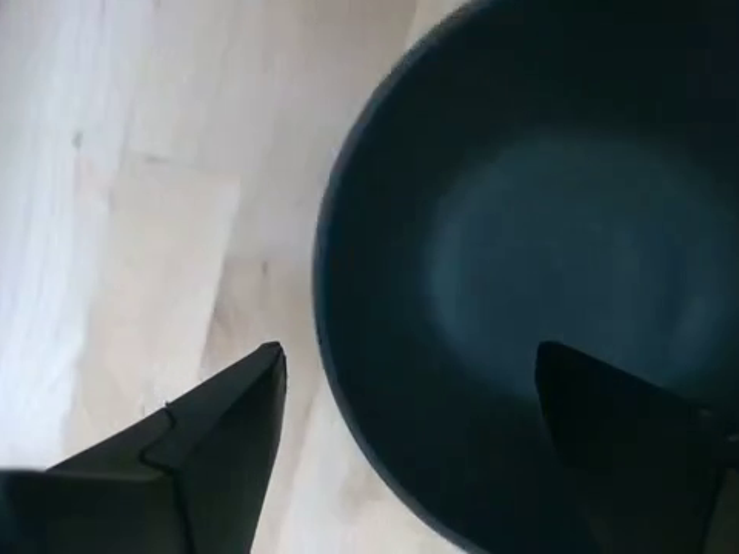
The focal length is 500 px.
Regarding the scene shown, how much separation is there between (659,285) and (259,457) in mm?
137

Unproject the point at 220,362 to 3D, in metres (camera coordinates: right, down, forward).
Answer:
(-0.057, 0.033, 0.192)

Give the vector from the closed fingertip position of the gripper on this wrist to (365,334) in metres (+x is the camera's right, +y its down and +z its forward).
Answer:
(-0.011, -0.005, 0.022)

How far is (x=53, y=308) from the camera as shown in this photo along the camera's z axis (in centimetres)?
19.4

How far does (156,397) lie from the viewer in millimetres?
194

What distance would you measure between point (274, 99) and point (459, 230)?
3.41 inches

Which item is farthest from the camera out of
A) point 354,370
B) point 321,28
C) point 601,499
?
point 321,28

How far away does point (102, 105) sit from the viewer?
18.9 cm

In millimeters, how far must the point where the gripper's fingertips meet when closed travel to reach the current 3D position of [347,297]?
27

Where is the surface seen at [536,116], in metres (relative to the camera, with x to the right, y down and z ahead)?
(0.048, -0.046, 0.142)

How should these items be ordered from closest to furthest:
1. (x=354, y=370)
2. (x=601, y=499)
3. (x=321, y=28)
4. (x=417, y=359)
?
(x=601, y=499)
(x=354, y=370)
(x=417, y=359)
(x=321, y=28)

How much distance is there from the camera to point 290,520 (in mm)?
194

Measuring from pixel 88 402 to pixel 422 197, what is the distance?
0.508 ft

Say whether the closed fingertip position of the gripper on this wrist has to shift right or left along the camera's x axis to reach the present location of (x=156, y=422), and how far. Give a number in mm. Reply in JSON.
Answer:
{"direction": "left", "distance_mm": 40}

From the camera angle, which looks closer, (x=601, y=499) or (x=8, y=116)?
(x=601, y=499)

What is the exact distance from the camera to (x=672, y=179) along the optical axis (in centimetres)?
15.0

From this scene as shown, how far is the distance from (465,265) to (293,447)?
0.319ft

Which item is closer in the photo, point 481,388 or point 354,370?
point 354,370

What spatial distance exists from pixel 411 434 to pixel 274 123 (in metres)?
0.12

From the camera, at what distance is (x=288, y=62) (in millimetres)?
185

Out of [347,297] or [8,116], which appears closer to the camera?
[347,297]

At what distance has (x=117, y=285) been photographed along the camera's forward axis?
19.3cm

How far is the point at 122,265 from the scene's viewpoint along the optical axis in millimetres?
192

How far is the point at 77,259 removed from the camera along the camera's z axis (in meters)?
0.19

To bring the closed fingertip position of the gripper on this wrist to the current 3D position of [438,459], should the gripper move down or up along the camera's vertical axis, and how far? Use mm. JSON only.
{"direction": "down", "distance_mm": 28}

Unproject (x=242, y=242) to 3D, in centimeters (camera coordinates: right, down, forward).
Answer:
(-4.8, -1.3, 18.9)

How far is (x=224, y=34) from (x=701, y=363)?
7.85 inches
